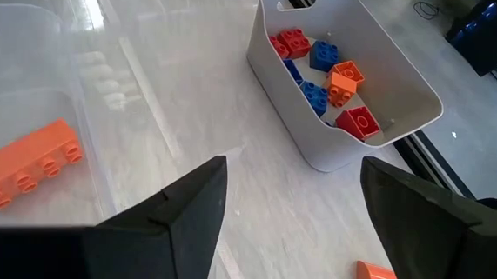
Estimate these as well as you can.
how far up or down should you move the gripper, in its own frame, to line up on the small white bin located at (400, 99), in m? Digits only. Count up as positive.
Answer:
-0.034
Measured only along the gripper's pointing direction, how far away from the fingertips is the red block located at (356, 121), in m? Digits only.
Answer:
0.172
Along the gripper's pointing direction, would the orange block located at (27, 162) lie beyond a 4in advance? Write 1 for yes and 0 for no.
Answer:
0
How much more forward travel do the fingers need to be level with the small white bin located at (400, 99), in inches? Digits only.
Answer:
8.7
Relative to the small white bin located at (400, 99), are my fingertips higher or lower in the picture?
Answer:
lower
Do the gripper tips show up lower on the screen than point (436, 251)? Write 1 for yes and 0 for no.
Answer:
0
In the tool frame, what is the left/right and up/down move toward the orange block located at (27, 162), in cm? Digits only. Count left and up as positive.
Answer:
[16.2, -3.0]
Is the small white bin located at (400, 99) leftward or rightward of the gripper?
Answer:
right
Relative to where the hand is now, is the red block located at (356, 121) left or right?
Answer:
right
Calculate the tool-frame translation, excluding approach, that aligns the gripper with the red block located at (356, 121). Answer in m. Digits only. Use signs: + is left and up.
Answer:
[-0.080, -0.043]
